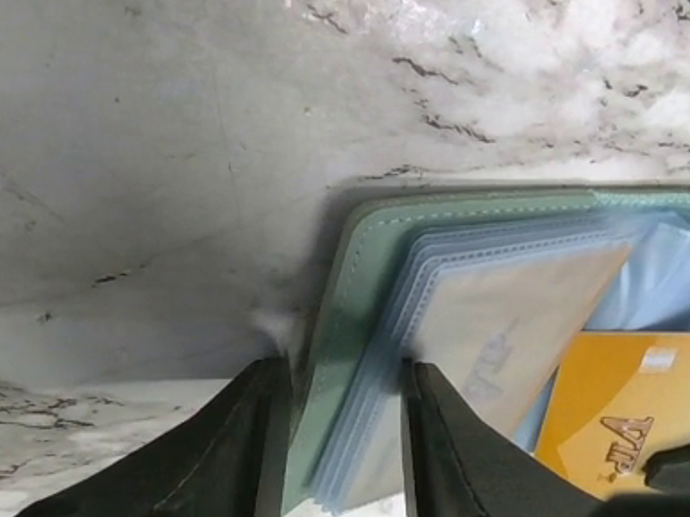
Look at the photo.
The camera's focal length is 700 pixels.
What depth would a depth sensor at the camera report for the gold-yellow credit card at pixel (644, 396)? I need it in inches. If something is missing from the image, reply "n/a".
roughly 7.7 in
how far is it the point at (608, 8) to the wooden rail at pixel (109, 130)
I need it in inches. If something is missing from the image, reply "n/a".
n/a
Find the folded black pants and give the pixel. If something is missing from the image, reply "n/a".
n/a
